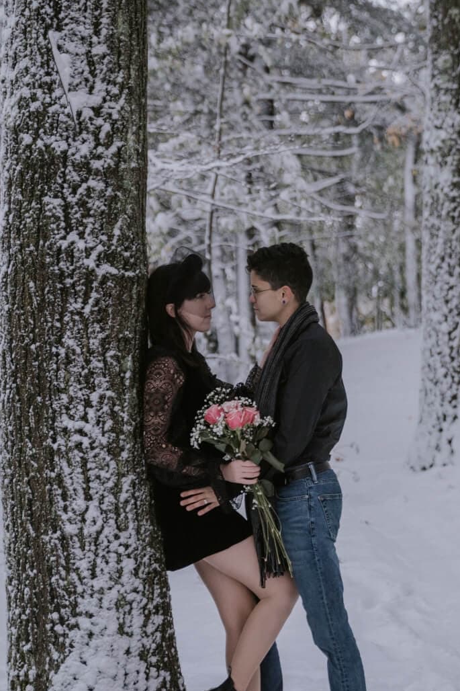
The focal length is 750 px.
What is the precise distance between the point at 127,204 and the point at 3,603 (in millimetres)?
4342

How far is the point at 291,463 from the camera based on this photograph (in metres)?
3.08

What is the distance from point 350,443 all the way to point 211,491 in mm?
8596

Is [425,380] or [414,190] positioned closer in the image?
[425,380]

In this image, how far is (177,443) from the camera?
120 inches

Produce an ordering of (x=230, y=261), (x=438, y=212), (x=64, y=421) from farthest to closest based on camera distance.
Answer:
(x=230, y=261) → (x=438, y=212) → (x=64, y=421)

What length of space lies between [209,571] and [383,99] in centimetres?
914

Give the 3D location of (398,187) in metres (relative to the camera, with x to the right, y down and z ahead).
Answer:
(6.51, -6.09, 28.94)

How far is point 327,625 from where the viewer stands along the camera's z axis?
3.06 meters

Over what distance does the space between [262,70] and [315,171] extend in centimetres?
247

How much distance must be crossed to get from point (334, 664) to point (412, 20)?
1382 centimetres

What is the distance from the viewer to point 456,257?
25.9ft

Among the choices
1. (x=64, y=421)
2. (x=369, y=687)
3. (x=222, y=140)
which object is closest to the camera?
(x=64, y=421)

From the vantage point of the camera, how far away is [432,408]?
7.97 meters

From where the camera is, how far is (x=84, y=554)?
2.78m

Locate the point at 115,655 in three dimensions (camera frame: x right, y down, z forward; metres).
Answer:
(-0.42, 1.14, 2.79)

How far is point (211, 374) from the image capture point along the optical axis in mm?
3372

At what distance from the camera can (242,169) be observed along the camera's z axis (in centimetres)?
723

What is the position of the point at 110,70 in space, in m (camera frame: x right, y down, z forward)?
(-0.46, -1.05, 2.83)

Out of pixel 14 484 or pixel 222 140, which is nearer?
pixel 14 484

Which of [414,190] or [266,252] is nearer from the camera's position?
[266,252]

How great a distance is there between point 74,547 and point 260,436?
2.66 feet

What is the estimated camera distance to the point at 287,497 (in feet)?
10.1
